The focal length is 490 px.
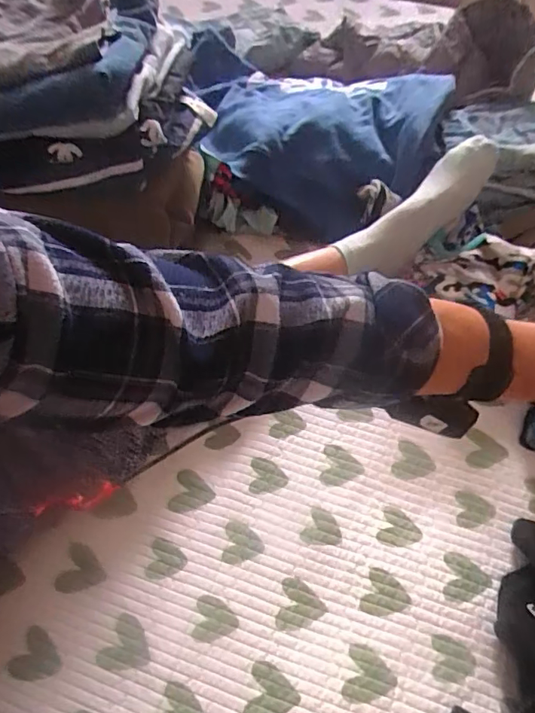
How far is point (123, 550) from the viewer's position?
500mm

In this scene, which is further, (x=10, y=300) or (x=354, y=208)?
(x=354, y=208)

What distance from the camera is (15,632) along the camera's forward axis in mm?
444

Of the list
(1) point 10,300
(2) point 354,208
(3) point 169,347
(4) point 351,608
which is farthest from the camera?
(2) point 354,208

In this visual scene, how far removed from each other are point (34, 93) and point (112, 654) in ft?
1.779

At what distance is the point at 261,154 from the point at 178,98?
0.570 feet

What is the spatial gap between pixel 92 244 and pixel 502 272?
574 millimetres

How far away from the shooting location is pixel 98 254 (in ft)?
0.741

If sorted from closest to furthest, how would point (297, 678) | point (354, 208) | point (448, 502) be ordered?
1. point (297, 678)
2. point (448, 502)
3. point (354, 208)

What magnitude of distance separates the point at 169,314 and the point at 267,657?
387mm

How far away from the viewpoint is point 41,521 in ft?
1.650

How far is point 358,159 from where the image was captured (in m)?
0.770

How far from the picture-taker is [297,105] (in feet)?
2.694

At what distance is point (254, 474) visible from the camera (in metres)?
0.564

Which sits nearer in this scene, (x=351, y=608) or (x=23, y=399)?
(x=23, y=399)

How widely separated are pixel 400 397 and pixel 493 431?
0.356 metres

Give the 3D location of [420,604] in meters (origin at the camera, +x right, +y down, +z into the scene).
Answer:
(0.158, 0.260, 0.494)

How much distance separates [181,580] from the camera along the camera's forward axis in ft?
1.604

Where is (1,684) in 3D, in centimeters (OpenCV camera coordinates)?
(-25.7, 31.6, 41.5)

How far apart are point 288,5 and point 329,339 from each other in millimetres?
1221

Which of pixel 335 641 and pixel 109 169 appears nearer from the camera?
pixel 335 641

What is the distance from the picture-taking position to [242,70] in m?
0.937

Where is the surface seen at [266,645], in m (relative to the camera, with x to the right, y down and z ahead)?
(-0.001, 0.290, 0.456)
